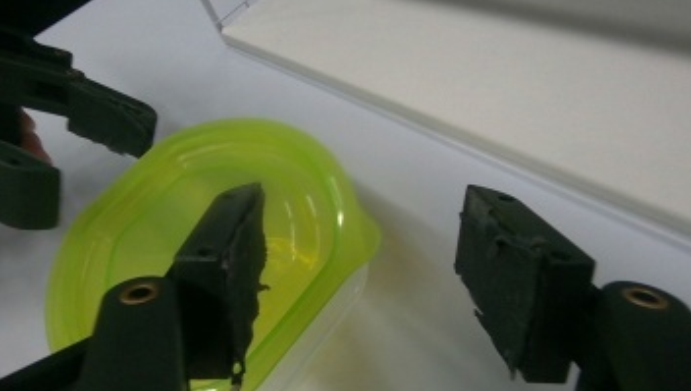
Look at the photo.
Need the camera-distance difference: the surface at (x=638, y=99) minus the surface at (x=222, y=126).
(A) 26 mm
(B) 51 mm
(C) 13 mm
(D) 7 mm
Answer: A
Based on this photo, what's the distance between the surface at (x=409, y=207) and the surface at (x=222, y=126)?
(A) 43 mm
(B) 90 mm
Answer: B
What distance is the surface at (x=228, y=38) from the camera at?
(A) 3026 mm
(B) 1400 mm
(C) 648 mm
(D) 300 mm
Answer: D
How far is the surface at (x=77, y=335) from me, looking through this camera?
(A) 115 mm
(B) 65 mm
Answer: A
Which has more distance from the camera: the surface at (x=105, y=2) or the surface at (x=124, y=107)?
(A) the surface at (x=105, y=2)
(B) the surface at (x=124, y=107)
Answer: A
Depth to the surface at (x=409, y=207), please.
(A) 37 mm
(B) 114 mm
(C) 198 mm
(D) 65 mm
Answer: C
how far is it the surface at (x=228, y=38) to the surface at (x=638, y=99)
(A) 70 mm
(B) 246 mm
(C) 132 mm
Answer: B
